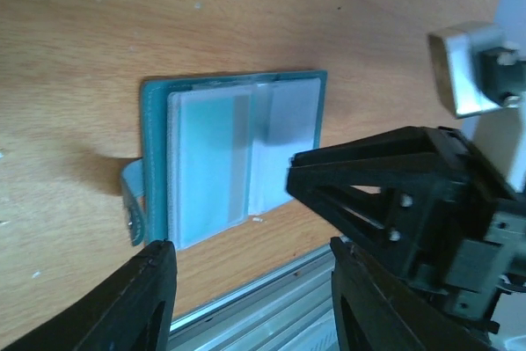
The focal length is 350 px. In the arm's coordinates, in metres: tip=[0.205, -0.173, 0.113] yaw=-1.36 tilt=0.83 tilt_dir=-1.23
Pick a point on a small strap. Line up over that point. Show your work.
Small strap: pixel (132, 174)
Spot straight below the gripper: (92, 155)
Offset right in the image: about 0.016 m
Offset up in the image: about -0.015 m
Image right, in the arm's axes = (cos(yaw), sin(yaw)) = (cos(-1.36), sin(-1.36)) = (0.209, -0.978)
Image up, in the arm's axes = (-sin(yaw), cos(yaw)) = (0.978, 0.209)
Move = offset right * image right + offset up * image up = 0.016 * (0.209, -0.978) + (-0.015) * (0.978, 0.209) = (-0.011, -0.019) m
Target = tip + move = (0.205, -0.173) + (-0.011, -0.019) = (0.194, -0.192) m
Distance to move = sqrt((-0.011)^2 + (-0.019)^2) = 0.022 m
Lined up before the move (within 0.02 m)? 0.022 >= 0.02, so no
